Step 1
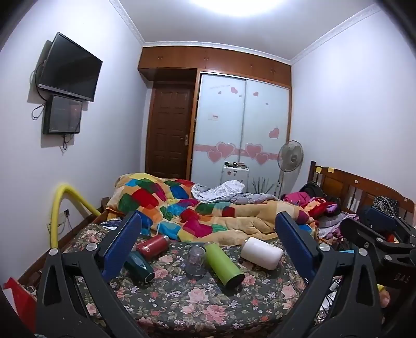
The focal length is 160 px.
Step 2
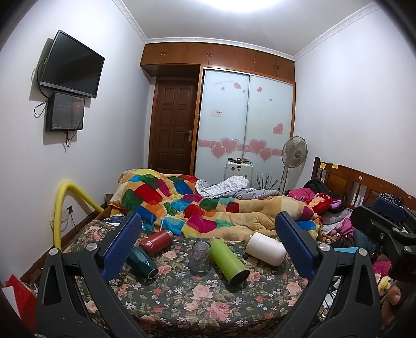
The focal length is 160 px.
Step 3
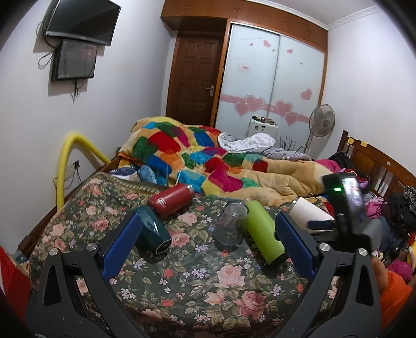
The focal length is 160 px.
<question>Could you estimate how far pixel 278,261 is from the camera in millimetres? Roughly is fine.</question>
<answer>Maybe 264 mm.</answer>
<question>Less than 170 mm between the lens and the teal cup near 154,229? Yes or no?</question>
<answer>no</answer>
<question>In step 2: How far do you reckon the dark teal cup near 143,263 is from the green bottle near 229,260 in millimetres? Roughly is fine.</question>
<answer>Just about 241 mm.</answer>
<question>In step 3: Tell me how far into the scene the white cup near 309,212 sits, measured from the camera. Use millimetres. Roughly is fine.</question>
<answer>Close to 331 mm.</answer>
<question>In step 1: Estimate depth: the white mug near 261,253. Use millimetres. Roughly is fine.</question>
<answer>It's about 441 mm away.</answer>
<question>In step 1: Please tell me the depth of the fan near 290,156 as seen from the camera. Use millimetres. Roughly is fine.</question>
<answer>Looks like 1865 mm.</answer>
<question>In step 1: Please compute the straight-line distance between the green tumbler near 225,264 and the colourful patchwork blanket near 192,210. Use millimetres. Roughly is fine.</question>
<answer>546 mm</answer>
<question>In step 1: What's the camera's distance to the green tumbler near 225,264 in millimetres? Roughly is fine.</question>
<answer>405 mm, roughly.</answer>
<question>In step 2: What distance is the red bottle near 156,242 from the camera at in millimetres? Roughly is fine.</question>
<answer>Maybe 461 mm.</answer>
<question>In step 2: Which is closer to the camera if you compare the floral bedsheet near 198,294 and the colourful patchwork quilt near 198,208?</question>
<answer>The floral bedsheet is closest.</answer>
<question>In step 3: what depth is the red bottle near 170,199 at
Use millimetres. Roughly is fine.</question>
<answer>Roughly 367 mm from the viewpoint.</answer>
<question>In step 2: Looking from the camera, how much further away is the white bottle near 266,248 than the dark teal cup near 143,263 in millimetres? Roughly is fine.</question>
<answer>About 82 mm.</answer>
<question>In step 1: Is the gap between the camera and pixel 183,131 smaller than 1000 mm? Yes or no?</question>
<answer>no</answer>
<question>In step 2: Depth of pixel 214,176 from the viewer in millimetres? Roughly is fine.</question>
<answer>2444 mm from the camera.</answer>
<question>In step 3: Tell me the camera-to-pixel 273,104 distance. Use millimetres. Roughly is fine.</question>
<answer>1977 mm from the camera.</answer>
